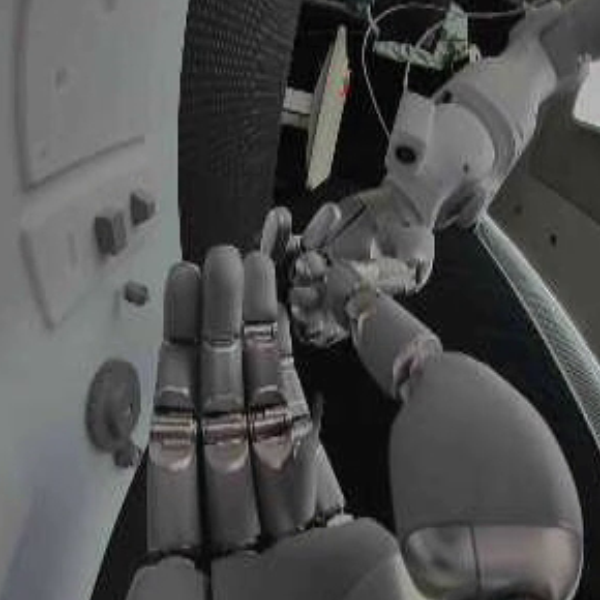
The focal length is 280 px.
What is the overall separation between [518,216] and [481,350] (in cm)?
147.8

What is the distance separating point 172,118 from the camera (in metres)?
0.226

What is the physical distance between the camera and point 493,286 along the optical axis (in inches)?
75.09

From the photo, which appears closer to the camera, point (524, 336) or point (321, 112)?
point (321, 112)

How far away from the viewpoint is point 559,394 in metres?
1.154

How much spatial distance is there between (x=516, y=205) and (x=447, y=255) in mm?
868

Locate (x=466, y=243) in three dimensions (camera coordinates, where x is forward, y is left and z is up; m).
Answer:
(2.443, -1.638, 0.515)

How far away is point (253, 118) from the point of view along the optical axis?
429 mm

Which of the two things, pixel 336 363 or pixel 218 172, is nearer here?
pixel 218 172

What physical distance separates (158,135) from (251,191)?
0.310 m

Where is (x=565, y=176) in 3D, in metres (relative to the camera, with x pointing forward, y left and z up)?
(1.361, -1.855, 0.837)

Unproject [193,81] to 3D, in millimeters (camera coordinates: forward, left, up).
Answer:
(244, 110, 174)

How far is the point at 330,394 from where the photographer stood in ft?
3.215

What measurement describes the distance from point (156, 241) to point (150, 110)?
92 millimetres

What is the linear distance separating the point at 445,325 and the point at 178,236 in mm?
1468

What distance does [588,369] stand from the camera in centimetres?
105.8

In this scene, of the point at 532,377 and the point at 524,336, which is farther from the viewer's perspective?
the point at 524,336

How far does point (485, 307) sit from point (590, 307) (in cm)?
74.4

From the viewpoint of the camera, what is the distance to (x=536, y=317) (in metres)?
1.645

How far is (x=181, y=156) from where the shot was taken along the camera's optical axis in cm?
26.2

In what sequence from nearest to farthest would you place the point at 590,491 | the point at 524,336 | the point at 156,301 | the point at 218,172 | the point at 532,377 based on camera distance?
1. the point at 156,301
2. the point at 218,172
3. the point at 590,491
4. the point at 532,377
5. the point at 524,336

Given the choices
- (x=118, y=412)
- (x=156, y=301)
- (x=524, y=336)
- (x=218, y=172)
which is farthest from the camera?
(x=524, y=336)

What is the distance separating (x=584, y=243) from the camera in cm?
119.0
